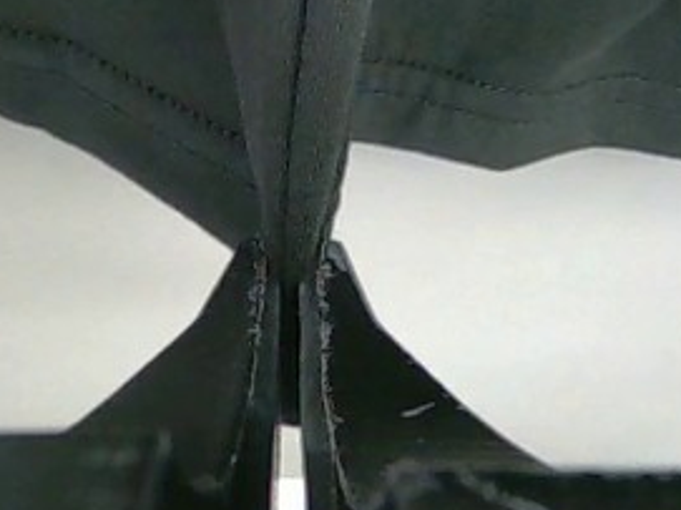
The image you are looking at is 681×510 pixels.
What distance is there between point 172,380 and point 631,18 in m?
0.121

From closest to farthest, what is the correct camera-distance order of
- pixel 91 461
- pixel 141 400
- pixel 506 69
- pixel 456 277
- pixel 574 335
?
pixel 91 461 → pixel 141 400 → pixel 506 69 → pixel 456 277 → pixel 574 335

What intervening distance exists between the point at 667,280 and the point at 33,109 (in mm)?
172

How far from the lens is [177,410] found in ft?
0.281

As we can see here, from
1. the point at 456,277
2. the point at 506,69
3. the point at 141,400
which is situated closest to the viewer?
the point at 141,400

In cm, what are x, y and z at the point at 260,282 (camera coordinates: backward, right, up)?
(-12.6, -1.0, -0.3)

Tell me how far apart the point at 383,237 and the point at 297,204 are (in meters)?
0.119

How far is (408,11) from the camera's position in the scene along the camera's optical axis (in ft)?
0.586

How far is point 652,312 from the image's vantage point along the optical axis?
0.923ft

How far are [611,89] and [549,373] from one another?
0.416 feet

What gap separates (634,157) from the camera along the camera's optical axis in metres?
0.231

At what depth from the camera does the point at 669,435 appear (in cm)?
33.9

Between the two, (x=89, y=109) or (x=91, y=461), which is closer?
(x=91, y=461)

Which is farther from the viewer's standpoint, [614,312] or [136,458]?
[614,312]

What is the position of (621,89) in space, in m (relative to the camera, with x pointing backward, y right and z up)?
(-0.195, 0.056, 0.033)

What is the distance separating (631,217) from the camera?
9.78 inches

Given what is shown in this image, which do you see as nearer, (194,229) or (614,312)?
(194,229)

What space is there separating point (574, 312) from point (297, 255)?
16.3cm

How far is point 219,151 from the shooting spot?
186mm

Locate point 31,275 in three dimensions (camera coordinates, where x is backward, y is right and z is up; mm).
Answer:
(-247, -78, -5)

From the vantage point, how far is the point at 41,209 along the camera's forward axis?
0.229 m

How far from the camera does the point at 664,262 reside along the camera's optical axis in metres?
0.264

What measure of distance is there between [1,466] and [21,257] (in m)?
0.218
